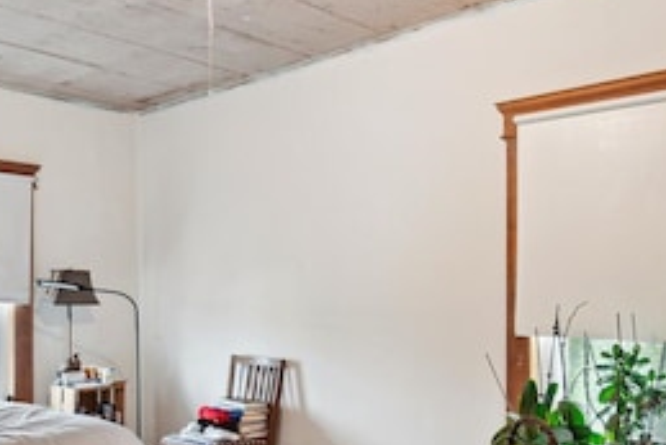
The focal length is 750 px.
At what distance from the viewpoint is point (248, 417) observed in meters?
4.08

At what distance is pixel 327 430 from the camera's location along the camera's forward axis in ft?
13.1

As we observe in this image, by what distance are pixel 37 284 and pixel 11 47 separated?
58.9 inches

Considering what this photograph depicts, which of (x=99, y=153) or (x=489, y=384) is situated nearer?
(x=489, y=384)

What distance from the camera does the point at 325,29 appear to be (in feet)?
12.5

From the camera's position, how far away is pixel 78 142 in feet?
17.1

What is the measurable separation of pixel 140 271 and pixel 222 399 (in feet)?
4.22

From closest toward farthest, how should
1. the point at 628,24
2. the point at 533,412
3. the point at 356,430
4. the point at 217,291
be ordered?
the point at 533,412
the point at 628,24
the point at 356,430
the point at 217,291

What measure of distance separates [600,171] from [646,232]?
0.32 meters

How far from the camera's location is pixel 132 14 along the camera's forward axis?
3.65 metres

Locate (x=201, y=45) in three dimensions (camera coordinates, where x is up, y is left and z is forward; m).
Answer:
(0.89, 0.66, 4.05)

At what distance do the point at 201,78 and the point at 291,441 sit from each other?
7.19ft

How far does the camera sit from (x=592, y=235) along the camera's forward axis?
2.97 metres

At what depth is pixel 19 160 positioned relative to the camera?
4906 millimetres

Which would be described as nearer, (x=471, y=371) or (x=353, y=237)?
(x=471, y=371)

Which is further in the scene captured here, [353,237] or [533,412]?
[353,237]

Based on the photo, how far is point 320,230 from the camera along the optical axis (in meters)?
4.13

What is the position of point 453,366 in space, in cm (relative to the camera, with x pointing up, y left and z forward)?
(-68, -57, 343)

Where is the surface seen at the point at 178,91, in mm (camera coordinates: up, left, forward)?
(796, 955, 4936)

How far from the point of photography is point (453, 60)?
3.59m

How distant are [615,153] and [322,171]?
5.46 feet

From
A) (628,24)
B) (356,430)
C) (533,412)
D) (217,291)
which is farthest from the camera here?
(217,291)

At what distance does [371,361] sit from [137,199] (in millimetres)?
2410
